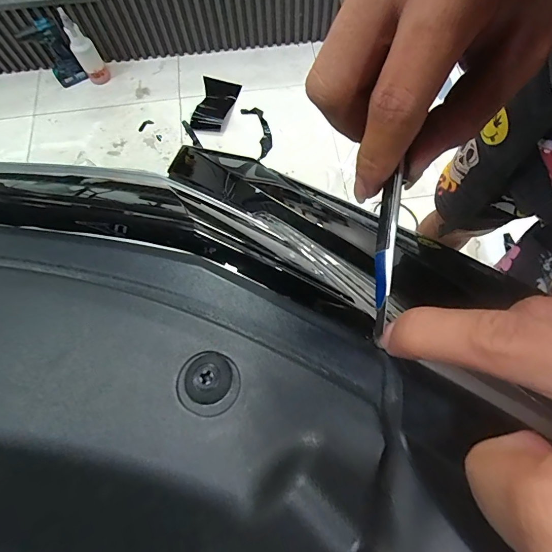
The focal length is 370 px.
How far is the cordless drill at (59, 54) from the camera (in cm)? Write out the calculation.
Edges: (31, 25), (84, 80)
Actual size: about 30.9 cm
Apparent size = sqrt((84 - 31)^2 + (80 - 25)^2) = 76 px
Depth = focal length * actual size / apparent size = 370 * 30.9 / 76 = 150.4 cm
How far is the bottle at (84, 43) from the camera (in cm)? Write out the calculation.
Edges: (57, 8), (105, 83)
Actual size: about 35.9 cm
Apparent size = sqrt((105 - 57)^2 + (83 - 8)^2) = 89 px
Depth = focal length * actual size / apparent size = 370 * 35.9 / 89 = 149.2 cm
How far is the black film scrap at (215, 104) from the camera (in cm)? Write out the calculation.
Edges: (222, 80), (207, 131)
Actual size: about 21.9 cm
Apparent size = sqrt((222 - 207)^2 + (131 - 80)^2) = 53 px
Depth = focal length * actual size / apparent size = 370 * 21.9 / 53 = 152.9 cm
